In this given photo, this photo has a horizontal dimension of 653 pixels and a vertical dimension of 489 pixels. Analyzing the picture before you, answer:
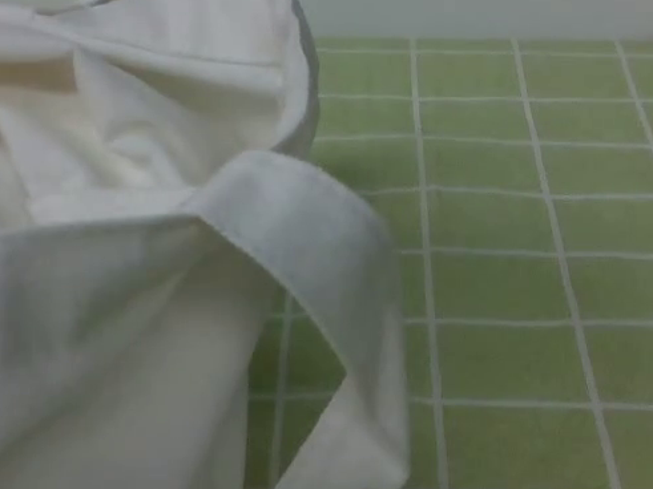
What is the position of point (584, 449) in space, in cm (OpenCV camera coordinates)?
(7.7, 6.1, 35.9)

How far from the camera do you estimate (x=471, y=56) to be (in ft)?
1.86

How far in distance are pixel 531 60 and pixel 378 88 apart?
0.07 m

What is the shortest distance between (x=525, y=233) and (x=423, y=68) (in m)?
0.14

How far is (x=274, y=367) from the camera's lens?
378 mm

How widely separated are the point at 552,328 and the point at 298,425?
0.10m

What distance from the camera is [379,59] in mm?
564

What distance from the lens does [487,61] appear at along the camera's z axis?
1.840ft

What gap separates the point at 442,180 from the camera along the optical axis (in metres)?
0.48

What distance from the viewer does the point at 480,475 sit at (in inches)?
13.75

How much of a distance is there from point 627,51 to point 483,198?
14.7cm

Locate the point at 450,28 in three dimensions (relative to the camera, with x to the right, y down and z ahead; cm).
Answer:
(5.8, -10.1, 56.6)

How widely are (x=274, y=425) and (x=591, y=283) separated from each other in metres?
0.13

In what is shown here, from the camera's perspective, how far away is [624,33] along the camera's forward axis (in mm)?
566

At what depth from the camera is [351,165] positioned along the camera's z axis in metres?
0.49

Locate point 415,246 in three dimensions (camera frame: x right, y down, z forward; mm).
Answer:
(33, 1, 442)

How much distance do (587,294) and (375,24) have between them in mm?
201

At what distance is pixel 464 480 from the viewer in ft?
1.14
